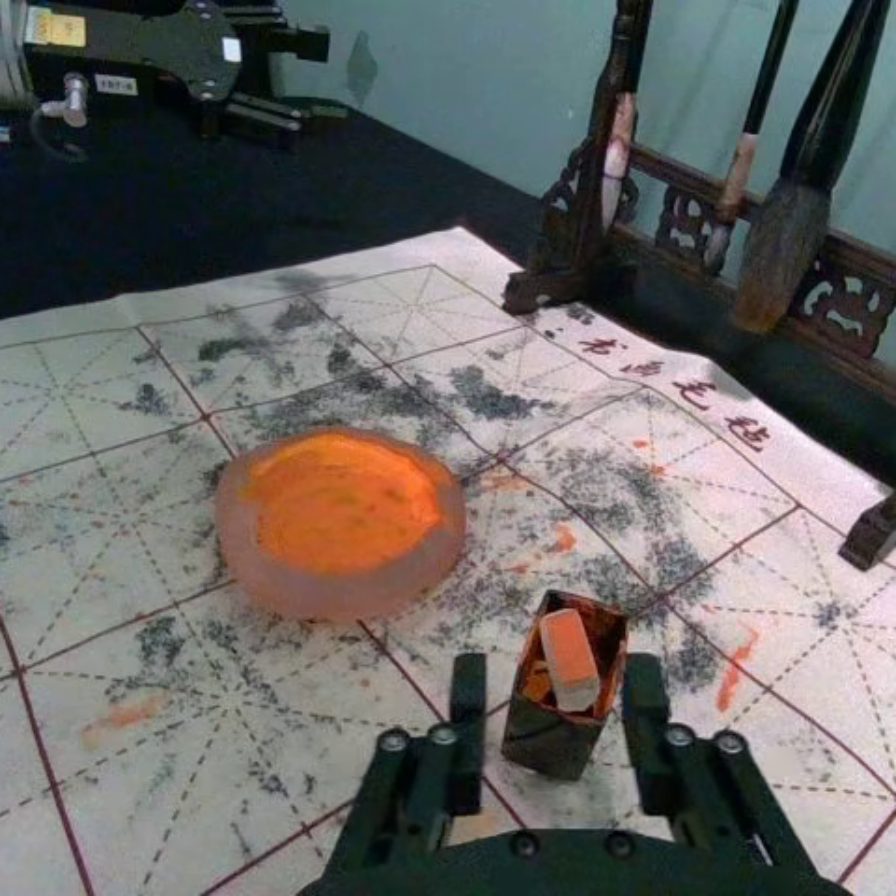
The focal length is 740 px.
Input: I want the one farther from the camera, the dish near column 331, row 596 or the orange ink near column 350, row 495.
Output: the orange ink
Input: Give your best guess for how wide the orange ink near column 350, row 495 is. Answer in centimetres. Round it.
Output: 7 centimetres
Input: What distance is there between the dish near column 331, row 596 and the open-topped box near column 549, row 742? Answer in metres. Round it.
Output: 0.09 metres
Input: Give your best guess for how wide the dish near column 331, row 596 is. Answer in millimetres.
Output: 92 millimetres
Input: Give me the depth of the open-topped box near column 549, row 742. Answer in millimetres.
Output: 205 millimetres
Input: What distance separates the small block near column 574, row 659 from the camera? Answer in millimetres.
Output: 193 millimetres
